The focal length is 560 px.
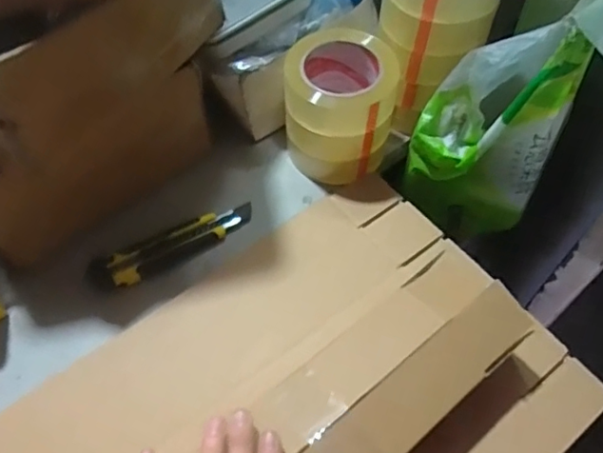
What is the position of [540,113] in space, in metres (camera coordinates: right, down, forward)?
(0.230, -0.109, 0.541)

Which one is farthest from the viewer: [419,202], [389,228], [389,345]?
[419,202]

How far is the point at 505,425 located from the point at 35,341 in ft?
1.438

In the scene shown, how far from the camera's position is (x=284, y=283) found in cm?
55.4

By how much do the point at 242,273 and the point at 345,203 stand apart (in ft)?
0.448

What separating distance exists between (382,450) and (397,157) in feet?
1.171

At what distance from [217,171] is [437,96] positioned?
0.261 metres

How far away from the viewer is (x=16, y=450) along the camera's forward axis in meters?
0.458

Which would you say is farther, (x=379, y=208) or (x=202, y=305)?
(x=379, y=208)

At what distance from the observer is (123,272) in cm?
55.3

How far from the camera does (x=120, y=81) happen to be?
0.479m

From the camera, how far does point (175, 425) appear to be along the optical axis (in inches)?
19.07

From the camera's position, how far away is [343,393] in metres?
0.427

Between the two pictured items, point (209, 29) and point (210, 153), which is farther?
point (210, 153)

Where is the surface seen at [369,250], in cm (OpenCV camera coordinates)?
(7.0, 2.5, 57.6)

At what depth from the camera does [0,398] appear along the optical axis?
0.512 meters

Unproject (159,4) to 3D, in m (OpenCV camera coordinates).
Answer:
(-0.117, -0.183, 0.462)

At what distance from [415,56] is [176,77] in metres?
0.240

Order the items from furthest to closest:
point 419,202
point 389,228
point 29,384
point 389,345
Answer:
point 419,202 > point 389,228 > point 29,384 > point 389,345

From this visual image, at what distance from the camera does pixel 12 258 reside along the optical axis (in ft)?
1.794

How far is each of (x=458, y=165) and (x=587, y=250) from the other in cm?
20.3

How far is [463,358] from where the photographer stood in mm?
442

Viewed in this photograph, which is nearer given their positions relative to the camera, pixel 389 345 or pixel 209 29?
pixel 389 345
